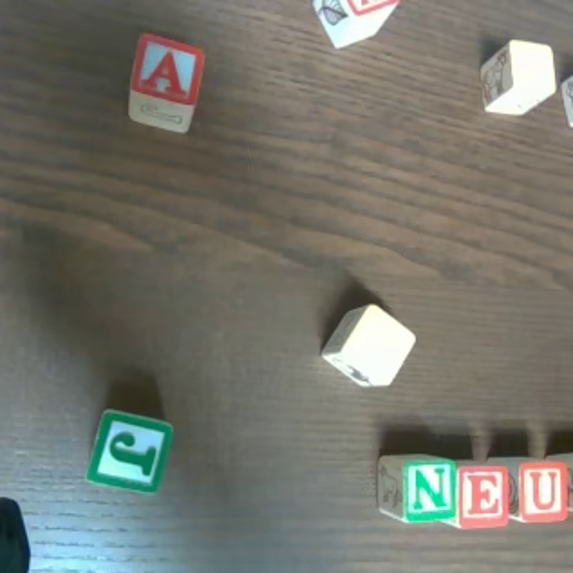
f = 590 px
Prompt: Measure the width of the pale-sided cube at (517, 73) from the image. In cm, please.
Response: 4.2 centimeters.

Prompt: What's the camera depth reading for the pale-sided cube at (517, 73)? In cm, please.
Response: 33.4 centimeters.

